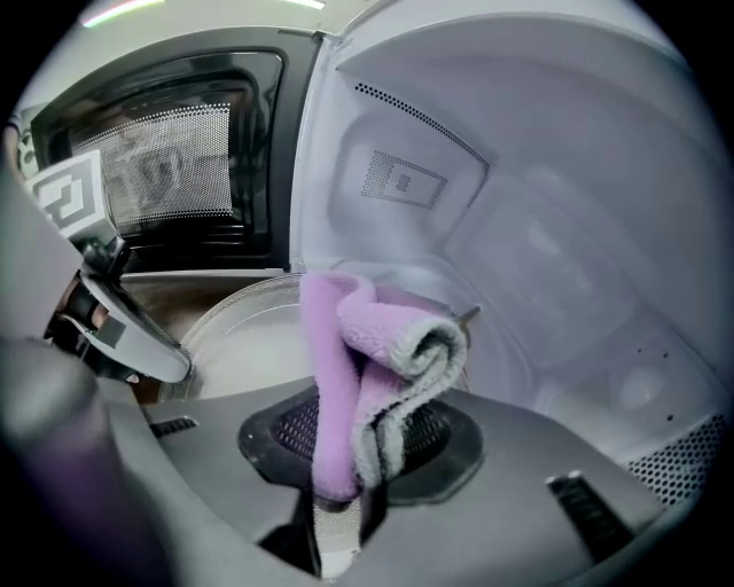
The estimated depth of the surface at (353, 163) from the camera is 157 millimetres.
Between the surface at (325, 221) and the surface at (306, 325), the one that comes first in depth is the surface at (306, 325).
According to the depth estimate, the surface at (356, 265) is 216 millimetres from the camera.
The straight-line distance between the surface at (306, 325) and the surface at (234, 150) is 160 millimetres.
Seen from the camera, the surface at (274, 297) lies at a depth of 145 millimetres.
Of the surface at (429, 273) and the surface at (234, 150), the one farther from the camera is the surface at (429, 273).
